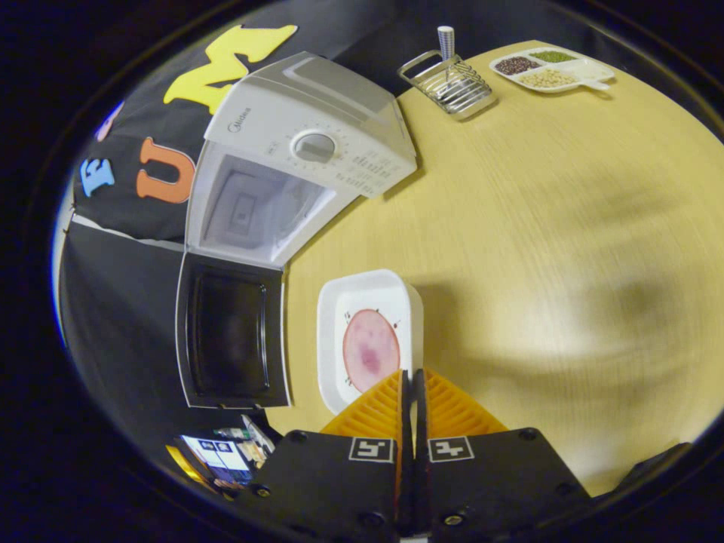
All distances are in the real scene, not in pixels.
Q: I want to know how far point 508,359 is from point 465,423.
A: approximately 10.6 cm
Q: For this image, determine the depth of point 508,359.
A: approximately 15.3 cm
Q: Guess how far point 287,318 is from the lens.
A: approximately 51.2 cm
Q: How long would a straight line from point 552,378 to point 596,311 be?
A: approximately 6.6 cm
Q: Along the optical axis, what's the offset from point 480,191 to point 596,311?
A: approximately -9.9 cm
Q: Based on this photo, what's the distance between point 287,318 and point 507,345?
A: approximately 45.4 cm
